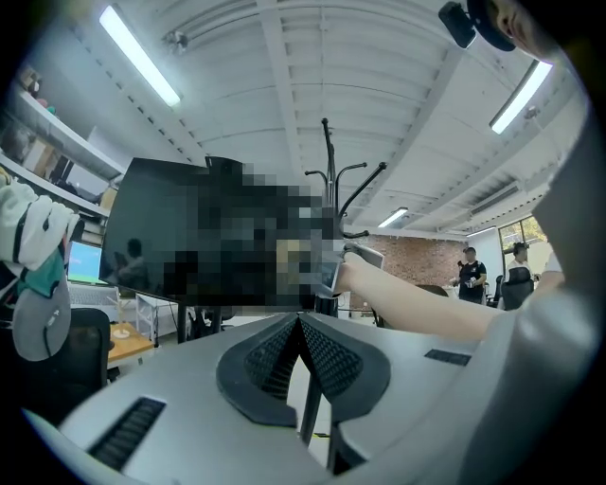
Pixel (416,181) is farther from the camera than pixel (388,313) by 6.8 feet.
Weighing pixel (423,210) against pixel (196,314) for camera distance, the nearer is pixel (196,314).
Seen from the camera, of pixel (383,309) and pixel (406,244) the further one is pixel (406,244).
The straight-line distance between pixel (383,309) and pixel (383,130) is 7.1 feet.
Seen from the camera, pixel (383,130) lies at a depth of 4.7 feet.
The estimated distance from pixel (423,210) to pixel (416,181) is 4.8 feet.
